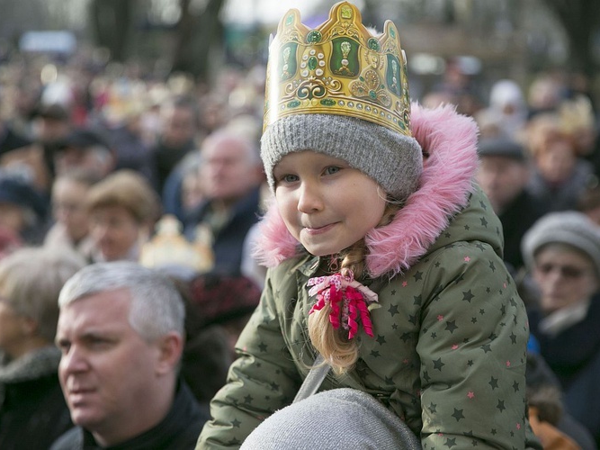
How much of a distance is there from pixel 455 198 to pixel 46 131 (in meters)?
8.61

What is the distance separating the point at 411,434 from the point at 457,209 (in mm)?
540

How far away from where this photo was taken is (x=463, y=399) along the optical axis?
7.06 feet

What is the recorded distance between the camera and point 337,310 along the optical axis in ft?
7.66

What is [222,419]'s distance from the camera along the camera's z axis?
2.54 meters

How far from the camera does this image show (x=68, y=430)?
4.25 meters

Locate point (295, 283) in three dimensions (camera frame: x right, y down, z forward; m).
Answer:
(-0.01, 0.15, 2.54)

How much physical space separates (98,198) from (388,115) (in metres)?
4.14

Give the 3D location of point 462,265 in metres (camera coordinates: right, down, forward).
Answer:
(0.37, 0.09, 2.25)

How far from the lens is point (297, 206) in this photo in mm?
2385

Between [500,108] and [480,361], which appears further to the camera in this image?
[500,108]

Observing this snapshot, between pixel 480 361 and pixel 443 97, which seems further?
pixel 443 97

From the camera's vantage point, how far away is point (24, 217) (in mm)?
7681

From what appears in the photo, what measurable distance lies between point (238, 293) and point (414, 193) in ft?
7.93

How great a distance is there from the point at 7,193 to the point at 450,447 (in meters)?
6.01

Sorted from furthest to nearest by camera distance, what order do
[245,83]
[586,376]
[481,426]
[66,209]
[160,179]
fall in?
[245,83] → [160,179] → [66,209] → [586,376] → [481,426]

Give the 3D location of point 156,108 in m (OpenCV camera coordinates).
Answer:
(-2.23, -1.81, 15.51)

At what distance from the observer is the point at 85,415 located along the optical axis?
356cm

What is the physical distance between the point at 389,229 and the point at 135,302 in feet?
5.18

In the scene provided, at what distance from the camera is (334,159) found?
2.34 meters

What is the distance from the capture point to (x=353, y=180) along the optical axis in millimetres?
2363

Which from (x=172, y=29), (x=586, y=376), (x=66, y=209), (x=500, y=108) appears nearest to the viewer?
(x=586, y=376)

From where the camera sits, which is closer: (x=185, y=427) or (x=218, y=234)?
(x=185, y=427)
